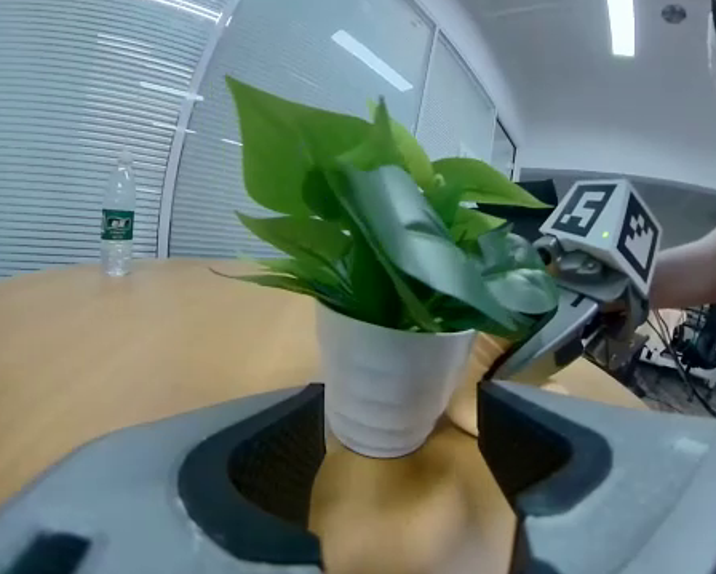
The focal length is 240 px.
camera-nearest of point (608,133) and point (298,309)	Point (298,309).
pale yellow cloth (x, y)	Not in view.
